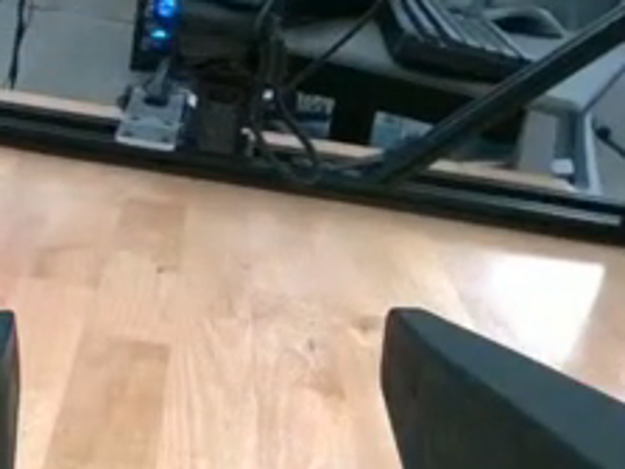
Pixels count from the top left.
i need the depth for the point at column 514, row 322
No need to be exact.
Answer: 63 centimeters.
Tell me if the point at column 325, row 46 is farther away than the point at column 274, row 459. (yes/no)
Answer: Yes.
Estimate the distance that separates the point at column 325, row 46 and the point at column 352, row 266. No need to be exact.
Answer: 51 centimeters.
